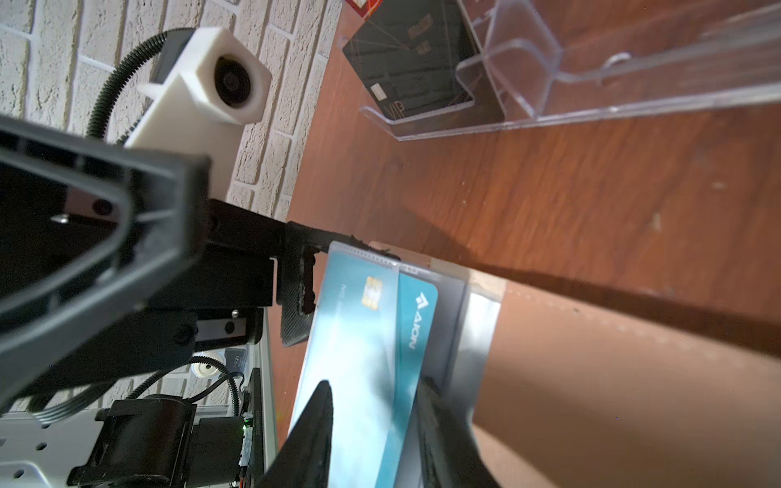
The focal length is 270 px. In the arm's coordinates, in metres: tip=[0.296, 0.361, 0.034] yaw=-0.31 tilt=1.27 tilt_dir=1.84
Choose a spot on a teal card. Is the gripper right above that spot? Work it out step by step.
Teal card: at (415, 325)
Going straight down, the gripper lands at: (393, 393)
Offset right in the image ≈ 0.015 m
Offset up in the image ≈ 0.019 m
Image right, in the arm's axes = (cos(yaw), sin(yaw)) = (cos(-0.31), sin(-0.31)) = (0.952, -0.305)
Image up, in the arm's axes = (-sin(yaw), cos(yaw)) = (0.305, 0.952)
Move = offset right · image right + offset up · image up = 0.015 · (0.952, -0.305) + 0.019 · (0.305, 0.952) = (0.020, 0.014) m
Target = tip + move = (0.296, 0.361) + (0.020, 0.014) = (0.316, 0.375) m
Distance to move = √(0.020² + 0.014²) = 0.024 m
Lined up (within 0.02 m)? 0.024 ≥ 0.02, so no
